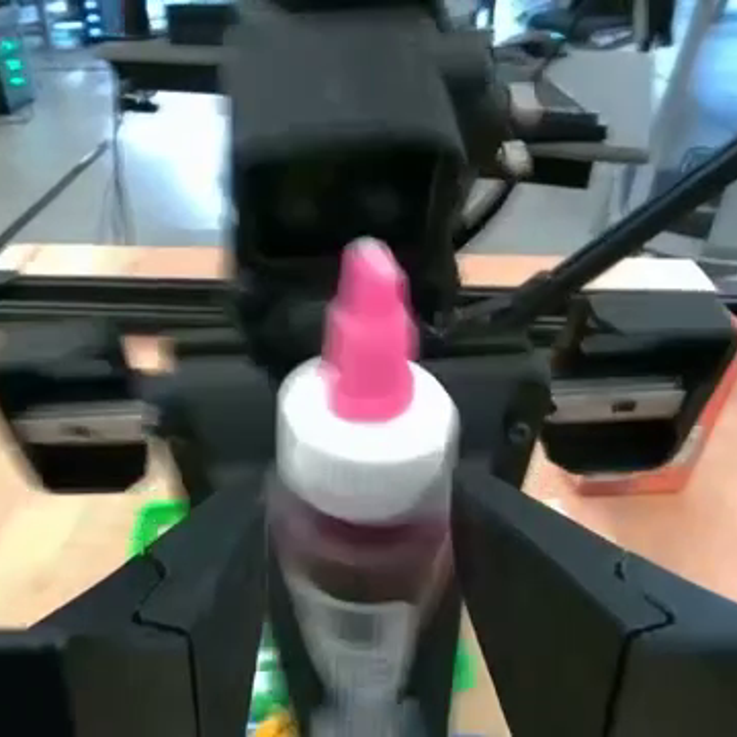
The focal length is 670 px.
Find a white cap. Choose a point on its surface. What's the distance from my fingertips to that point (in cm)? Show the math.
Where the fingertips would meet: at (355, 491), depth ≈ 11.0 cm
White cap: at (359, 467), depth ≈ 9.5 cm
Forward = object depth - fingertip depth = 9.5 - 11.0 = -1.5 cm
Right of the fingertips ≈ -0.1 cm
Down from the fingertips ≈ -0.6 cm
Straight-line distance = √(forward² + right² + down²) = √((-1.5)² + (-0.1)² + (-0.6)²) = 1.6 cm
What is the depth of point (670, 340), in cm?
14.4
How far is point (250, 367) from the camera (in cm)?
15.2
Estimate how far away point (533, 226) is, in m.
2.41
